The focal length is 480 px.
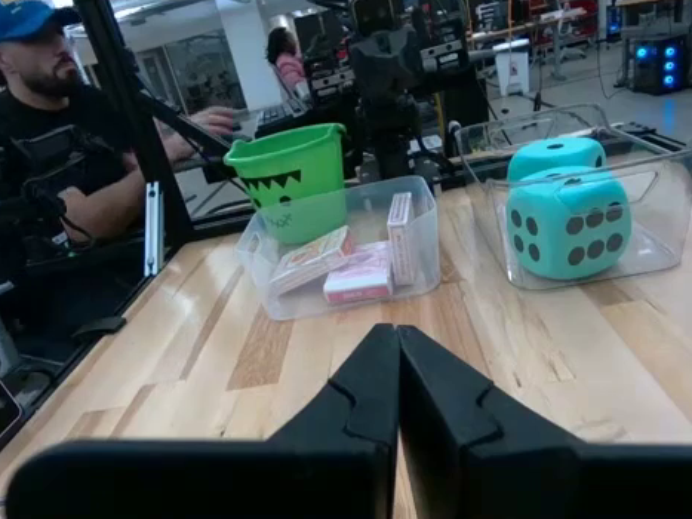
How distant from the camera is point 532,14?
411.5cm

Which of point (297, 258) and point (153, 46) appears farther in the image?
point (153, 46)

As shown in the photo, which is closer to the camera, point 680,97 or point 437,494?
point 437,494

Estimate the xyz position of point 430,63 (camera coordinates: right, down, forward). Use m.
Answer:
(0.100, -0.232, 0.569)

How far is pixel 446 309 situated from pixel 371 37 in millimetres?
318

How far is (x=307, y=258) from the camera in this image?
20.77 inches

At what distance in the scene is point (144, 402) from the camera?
1.358 ft

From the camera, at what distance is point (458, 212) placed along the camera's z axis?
0.643m

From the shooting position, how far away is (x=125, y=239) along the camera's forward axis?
2.667ft

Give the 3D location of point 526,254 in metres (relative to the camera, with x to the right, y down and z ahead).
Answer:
(0.168, -0.005, 0.446)

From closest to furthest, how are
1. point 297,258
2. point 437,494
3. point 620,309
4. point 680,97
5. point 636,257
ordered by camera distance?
point 437,494
point 620,309
point 636,257
point 297,258
point 680,97

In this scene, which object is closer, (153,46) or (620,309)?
(620,309)

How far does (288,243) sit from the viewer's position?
608 mm

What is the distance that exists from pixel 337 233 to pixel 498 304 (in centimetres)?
20.5

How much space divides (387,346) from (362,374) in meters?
0.014

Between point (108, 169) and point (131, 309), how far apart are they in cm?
32.6

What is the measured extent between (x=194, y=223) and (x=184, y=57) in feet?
13.220

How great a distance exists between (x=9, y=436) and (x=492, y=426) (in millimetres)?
476

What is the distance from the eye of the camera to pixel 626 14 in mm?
4330

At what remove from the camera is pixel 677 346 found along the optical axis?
1.087 feet

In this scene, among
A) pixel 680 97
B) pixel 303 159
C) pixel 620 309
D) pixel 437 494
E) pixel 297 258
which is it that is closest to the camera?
pixel 437 494

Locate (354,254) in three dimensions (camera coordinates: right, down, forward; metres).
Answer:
(0.010, -0.006, 0.536)

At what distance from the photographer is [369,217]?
58.2cm
